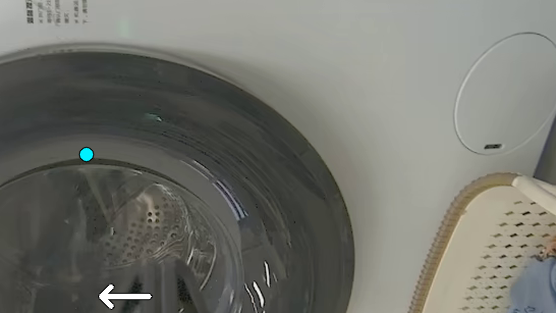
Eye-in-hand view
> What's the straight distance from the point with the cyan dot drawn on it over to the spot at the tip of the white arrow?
0.212 m
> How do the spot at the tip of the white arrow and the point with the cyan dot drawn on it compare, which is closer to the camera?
the point with the cyan dot drawn on it
